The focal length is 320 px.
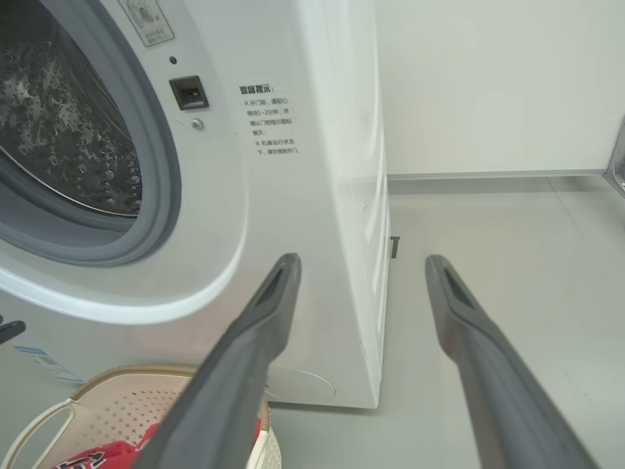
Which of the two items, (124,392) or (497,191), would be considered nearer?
(124,392)

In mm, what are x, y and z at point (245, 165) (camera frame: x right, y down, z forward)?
(-47, -48, 240)

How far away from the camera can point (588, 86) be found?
70.0 cm

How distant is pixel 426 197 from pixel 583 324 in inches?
22.28

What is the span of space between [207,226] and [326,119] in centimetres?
15.2

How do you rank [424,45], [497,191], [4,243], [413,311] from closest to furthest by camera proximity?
1. [4,243]
2. [413,311]
3. [424,45]
4. [497,191]

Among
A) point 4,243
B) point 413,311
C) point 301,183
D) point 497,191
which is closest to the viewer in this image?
point 301,183

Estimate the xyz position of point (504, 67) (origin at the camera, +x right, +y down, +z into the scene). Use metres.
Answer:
(0.446, -0.391, 0.729)

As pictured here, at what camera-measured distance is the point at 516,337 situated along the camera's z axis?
20.09 inches

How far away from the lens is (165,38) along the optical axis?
222 millimetres

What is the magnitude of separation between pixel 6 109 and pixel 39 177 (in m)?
0.157

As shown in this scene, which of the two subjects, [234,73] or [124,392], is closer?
[234,73]

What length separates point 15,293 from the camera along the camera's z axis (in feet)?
1.371

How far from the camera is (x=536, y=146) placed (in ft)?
2.649

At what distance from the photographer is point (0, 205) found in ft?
1.265

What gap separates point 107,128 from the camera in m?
0.660

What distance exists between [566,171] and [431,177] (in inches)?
14.45

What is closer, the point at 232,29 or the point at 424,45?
the point at 232,29

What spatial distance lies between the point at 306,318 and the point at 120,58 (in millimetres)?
255

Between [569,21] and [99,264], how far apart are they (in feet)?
3.143

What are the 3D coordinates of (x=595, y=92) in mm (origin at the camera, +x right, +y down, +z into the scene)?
(666, -340, 703)

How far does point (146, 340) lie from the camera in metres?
0.420

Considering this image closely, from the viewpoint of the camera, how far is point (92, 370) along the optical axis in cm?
52.8
